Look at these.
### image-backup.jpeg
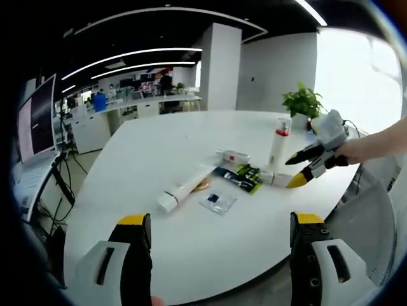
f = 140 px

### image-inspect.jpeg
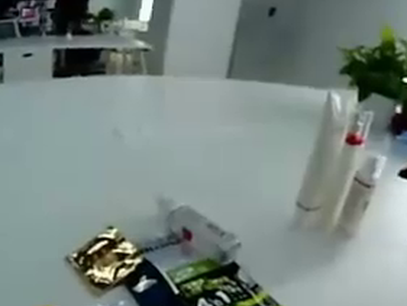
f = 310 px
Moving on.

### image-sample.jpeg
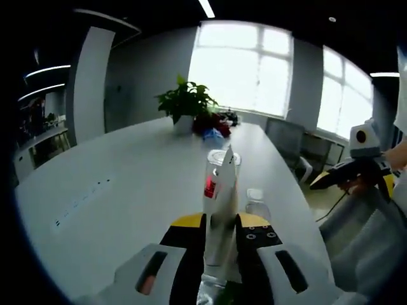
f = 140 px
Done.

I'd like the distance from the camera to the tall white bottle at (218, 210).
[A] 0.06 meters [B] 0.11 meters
[B]

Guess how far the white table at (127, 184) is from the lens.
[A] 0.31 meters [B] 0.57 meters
[A]

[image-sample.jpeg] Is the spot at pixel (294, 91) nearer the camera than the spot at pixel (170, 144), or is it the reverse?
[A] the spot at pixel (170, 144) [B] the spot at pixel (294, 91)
[A]

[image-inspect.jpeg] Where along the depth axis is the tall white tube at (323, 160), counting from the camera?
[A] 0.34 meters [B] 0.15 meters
[A]

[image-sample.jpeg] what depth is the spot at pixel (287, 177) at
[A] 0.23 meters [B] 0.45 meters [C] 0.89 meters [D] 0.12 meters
[B]

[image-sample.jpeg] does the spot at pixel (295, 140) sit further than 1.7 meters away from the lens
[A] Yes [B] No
[B]

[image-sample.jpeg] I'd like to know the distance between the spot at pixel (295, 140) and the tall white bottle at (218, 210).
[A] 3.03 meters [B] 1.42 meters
[B]

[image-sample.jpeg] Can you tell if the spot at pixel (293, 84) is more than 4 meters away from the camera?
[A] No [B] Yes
[A]

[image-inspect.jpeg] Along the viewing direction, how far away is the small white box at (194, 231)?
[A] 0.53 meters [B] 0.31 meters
[B]

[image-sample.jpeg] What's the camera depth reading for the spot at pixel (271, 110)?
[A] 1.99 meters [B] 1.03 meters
[A]

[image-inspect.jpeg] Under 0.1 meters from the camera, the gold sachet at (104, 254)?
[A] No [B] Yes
[A]

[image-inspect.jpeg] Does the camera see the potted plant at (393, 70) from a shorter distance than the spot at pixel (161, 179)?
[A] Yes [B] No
[B]

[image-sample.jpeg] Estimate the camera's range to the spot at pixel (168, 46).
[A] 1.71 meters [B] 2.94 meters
[A]

